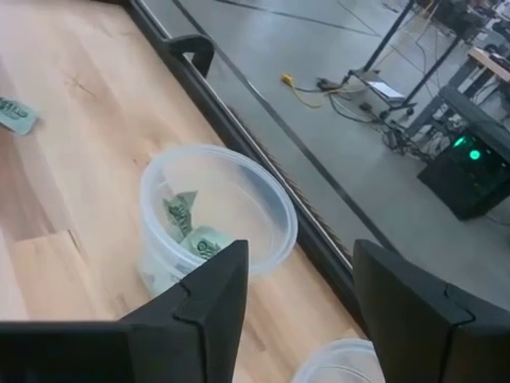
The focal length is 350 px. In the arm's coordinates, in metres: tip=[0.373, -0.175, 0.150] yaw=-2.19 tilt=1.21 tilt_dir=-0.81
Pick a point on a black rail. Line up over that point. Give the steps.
Black rail: pixel (188, 48)
Going straight down, the gripper lands: below the image
Offset right in the image ≈ -0.067 m
Offset up in the image ≈ 0.407 m
Image right, in the arm's axes = (cos(yaw), sin(yaw)) = (cos(-2.19), sin(-2.19)) = (-0.580, -0.814)
Image up, in the arm's axes = (-sin(yaw), cos(yaw)) = (0.814, -0.580)
Move = offset right · image right + offset up · image up = -0.067 · (-0.580, -0.814) + 0.407 · (0.814, -0.580) = (0.370, -0.182) m
Target = tip + move = (0.373, -0.175) + (0.370, -0.182) = (0.743, -0.357) m
Distance to move = √(0.370² + (-0.182)²) = 0.412 m
Lined up to begin with (within 0.02 m)? 0.412 ≥ 0.02, so no
